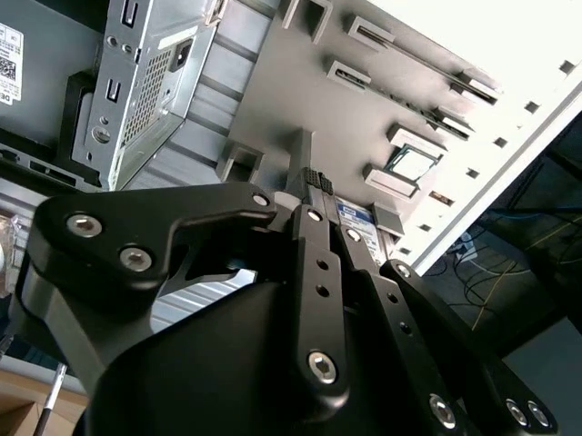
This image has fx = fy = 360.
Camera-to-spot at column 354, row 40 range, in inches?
12.1
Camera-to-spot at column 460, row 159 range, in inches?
14.5
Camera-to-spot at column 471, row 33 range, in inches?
12.0
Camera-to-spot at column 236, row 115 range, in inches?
13.8
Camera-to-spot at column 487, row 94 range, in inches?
12.0
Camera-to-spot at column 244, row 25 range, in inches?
12.2
